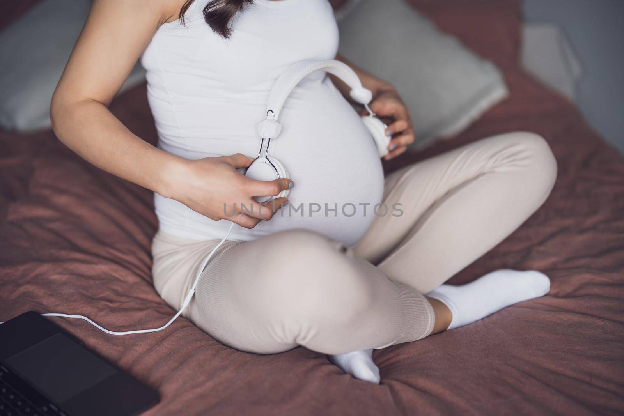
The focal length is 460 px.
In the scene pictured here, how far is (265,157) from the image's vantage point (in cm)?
71

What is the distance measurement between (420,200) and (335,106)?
0.89ft

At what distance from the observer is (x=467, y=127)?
152cm

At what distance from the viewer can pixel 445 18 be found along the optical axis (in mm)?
1734

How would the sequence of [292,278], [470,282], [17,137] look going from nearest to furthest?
[292,278] < [470,282] < [17,137]

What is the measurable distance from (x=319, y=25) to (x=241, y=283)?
479 mm

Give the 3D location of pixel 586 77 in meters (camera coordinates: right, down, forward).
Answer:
(1.06, -0.50, 1.79)

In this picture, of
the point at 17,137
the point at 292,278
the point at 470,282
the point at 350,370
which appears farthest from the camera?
the point at 17,137

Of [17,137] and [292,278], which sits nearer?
[292,278]

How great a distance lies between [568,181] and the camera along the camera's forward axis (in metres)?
1.22

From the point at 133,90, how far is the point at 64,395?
1221mm

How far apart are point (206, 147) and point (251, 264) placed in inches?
9.8

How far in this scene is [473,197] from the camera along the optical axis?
2.93 ft

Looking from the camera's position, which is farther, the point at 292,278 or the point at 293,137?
the point at 293,137

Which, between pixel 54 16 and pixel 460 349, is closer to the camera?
pixel 460 349

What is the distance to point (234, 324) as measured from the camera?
0.68 metres

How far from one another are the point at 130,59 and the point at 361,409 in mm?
605

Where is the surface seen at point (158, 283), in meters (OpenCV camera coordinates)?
(-0.28, 0.14, 0.85)

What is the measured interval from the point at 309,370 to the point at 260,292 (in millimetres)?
153

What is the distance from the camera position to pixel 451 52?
1.55m

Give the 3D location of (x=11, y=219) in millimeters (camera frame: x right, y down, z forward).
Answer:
(-661, 25, 1021)

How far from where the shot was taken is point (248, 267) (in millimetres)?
639

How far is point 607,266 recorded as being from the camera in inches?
36.0
